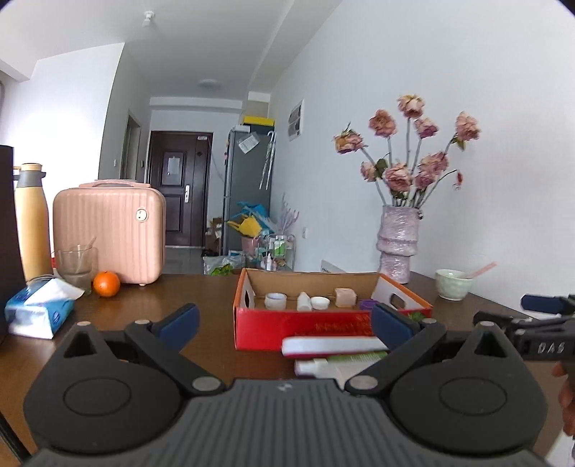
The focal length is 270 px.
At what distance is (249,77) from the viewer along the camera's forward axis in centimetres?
324.3

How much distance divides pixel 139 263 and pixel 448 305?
0.78 meters

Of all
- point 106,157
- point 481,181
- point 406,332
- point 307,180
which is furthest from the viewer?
point 106,157

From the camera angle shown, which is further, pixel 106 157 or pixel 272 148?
pixel 272 148

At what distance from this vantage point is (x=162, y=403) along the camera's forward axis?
0.157 feet

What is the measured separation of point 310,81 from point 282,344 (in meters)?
2.34

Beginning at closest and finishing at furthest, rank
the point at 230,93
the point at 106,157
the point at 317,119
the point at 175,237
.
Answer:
the point at 317,119 < the point at 106,157 < the point at 230,93 < the point at 175,237

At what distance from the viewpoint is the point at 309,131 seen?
6.989 ft

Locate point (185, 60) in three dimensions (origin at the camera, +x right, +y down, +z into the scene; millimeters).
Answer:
(-1262, -2253, 2659)

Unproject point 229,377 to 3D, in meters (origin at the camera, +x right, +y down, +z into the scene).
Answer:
(-0.073, 0.179, 0.309)

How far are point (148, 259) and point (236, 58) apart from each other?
10.260 ft

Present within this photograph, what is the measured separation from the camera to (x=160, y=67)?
108.98 inches

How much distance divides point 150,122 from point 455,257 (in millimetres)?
5070

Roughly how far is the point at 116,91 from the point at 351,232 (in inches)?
114.89

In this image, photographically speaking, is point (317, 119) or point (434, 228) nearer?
point (434, 228)

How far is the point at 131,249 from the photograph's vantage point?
55.5 cm

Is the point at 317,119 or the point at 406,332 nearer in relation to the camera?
the point at 406,332

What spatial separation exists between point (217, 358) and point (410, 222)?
2.145 feet

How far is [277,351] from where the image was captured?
384 millimetres

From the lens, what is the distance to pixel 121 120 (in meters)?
2.65

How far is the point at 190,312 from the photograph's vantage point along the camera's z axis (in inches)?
4.73

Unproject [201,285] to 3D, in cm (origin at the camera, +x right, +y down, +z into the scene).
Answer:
(-21.6, 11.8, 65.2)

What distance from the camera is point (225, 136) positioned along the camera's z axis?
182.30 inches
